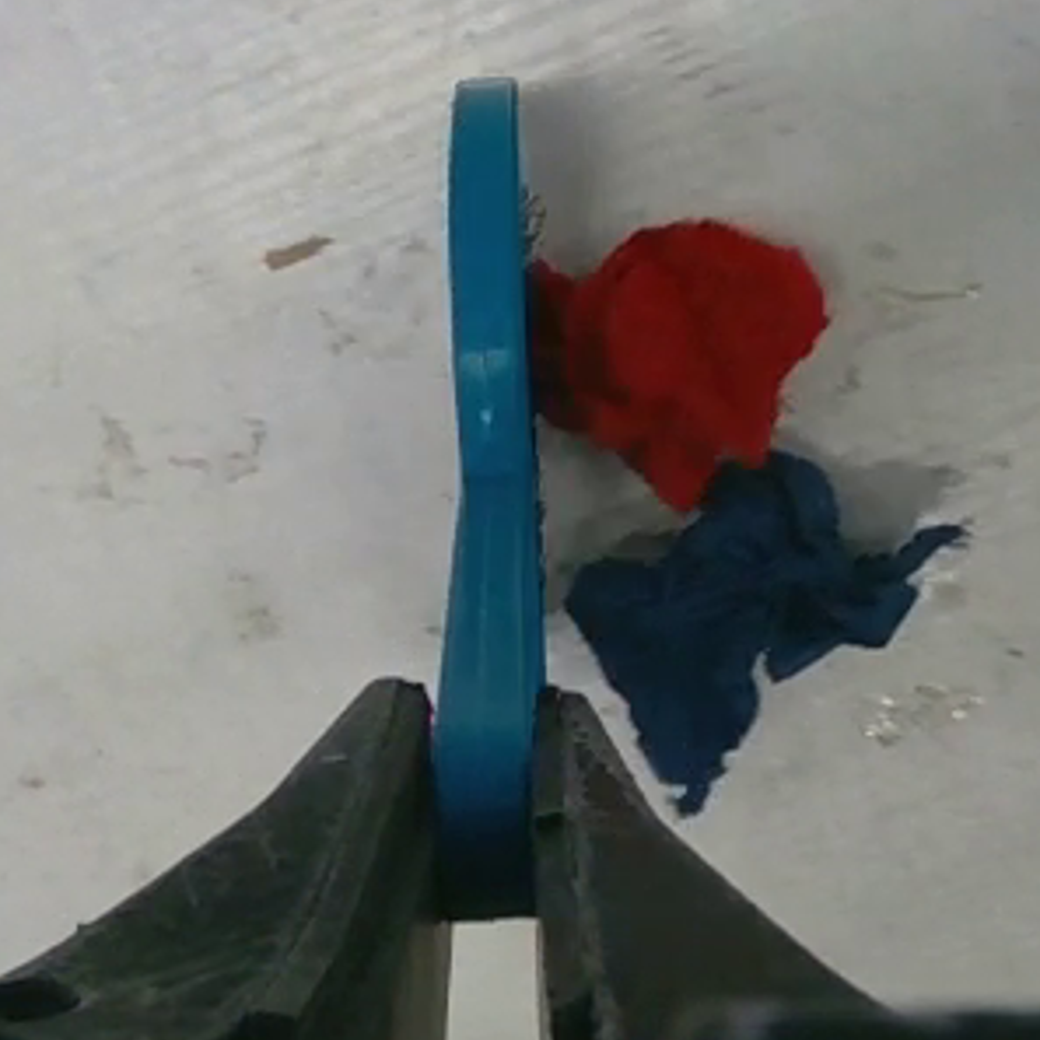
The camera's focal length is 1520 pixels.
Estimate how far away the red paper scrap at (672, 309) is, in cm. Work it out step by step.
Real span: about 4.1 cm
Opposite edges: (608, 449), (712, 223)
Span in the image = sqrt((712 - 608)^2 + (449 - 223)^2) = 249 px
Depth = focal length * real span / span in the image = 1520 * 4.1 / 249 = 25.0 cm
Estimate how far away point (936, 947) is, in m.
0.295
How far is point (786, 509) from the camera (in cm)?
26.5
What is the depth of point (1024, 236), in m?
0.254
